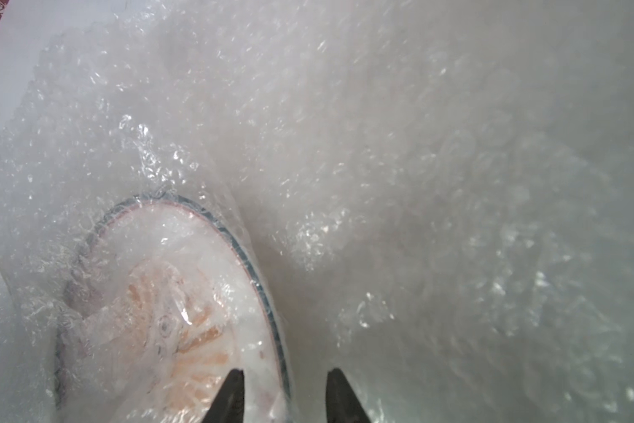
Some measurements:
To center the gripper's aim on the bubble wrap near <442, 128>, which vertical direction in the camera picture? Up.
What's the depth to the bubble wrap near <442, 128>? 10.3 cm.
Say whether the arm needs to shift left or right to align with the bubble wrap near <442, 128>. Right.
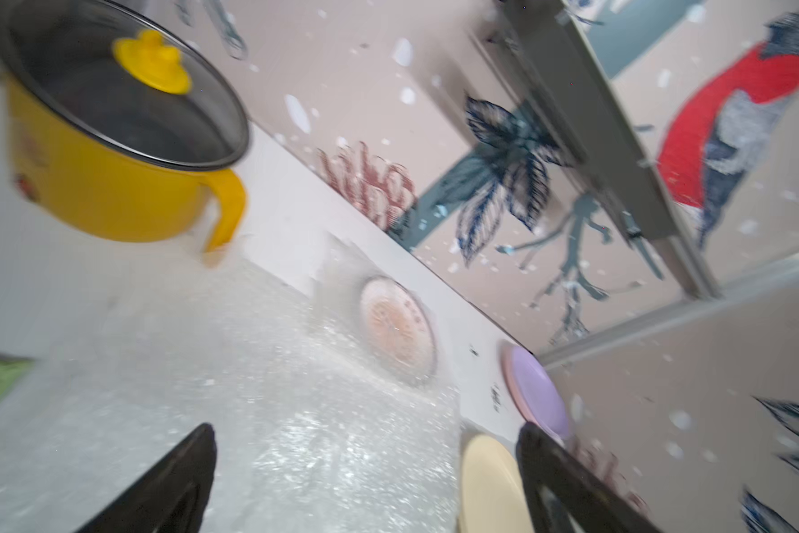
To center the gripper's aim on the bubble wrap near <338, 445>, which vertical direction in the camera picture? Down.
What's the depth to the bubble wrap near <338, 445>? 33.5 cm.
Say whether the arm needs to shift left or right to align with the bubble wrap near <338, 445>. Left.
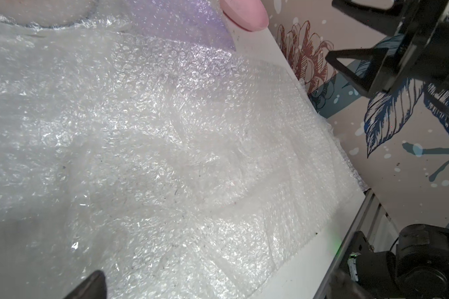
What's the depth to the bubble wrap sheet near <147, 159>? 24.6 cm.
Say whether the arm needs to shift left or right to align with the bubble wrap sheet near <147, 159>. Left.
